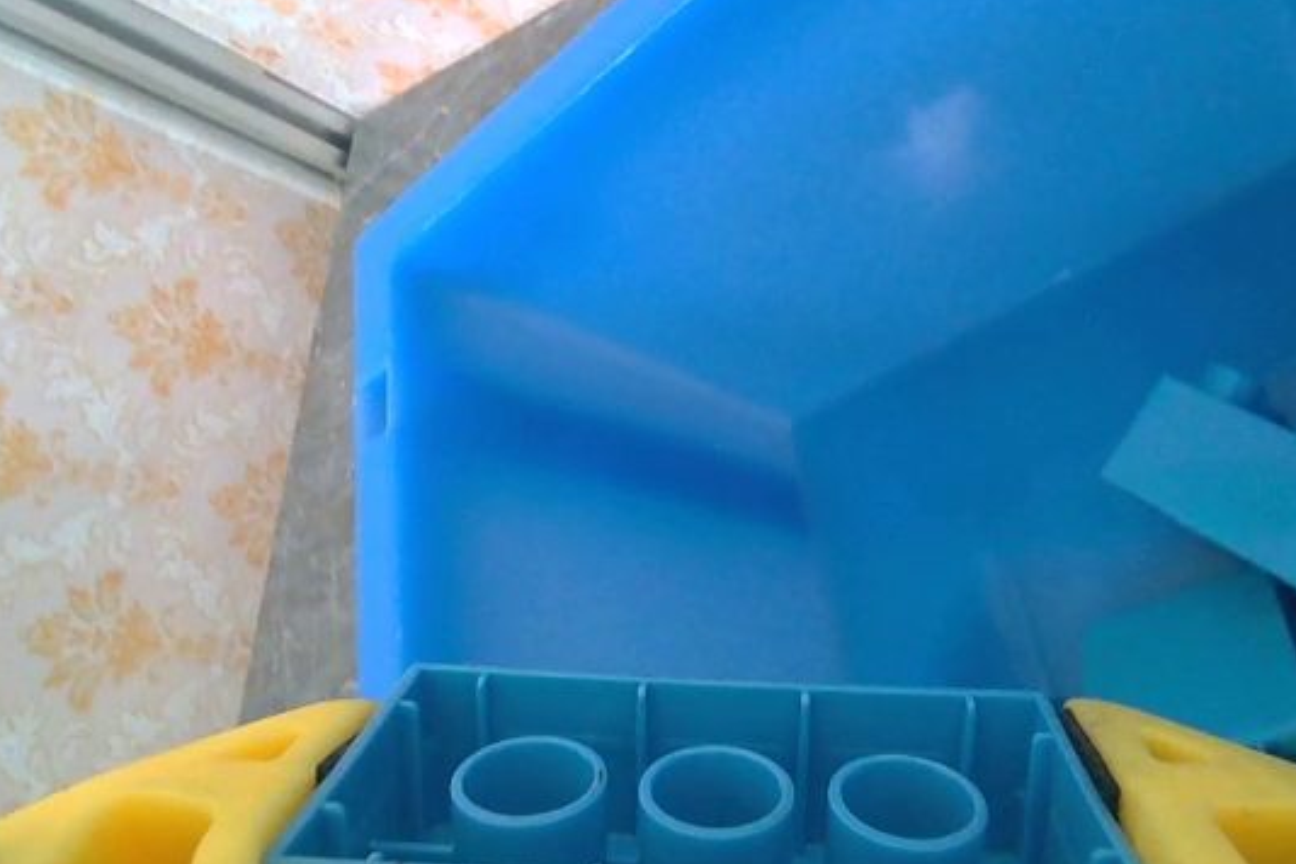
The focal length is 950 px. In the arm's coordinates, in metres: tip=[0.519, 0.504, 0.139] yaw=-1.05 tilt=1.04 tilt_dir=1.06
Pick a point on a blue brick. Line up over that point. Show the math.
Blue brick: at (714, 792)
Spot straight below the gripper: (727, 754)
Error right in the picture ≈ 0.005 m
Error up in the picture ≈ -0.003 m
Picture right, in the arm's axes = (cos(yaw), sin(yaw)) = (cos(-1.05), sin(-1.05)) = (0.498, -0.867)
Picture up, in the arm's axes = (-sin(yaw), cos(yaw)) = (0.867, 0.498)
Move = error right * picture right + error up * picture up = 0.005 * (0.498, -0.867) + (-0.003) * (0.867, 0.498) = (0.000, -0.006) m
Target = tip + move = (0.519, 0.504) + (0.000, -0.006) = (0.519, 0.498) m
Length of the move = sqrt(0.000^2 + (-0.006)^2) = 0.006 m
Lined up already (within 0.02 m)? 0.006 < 0.02, so yes
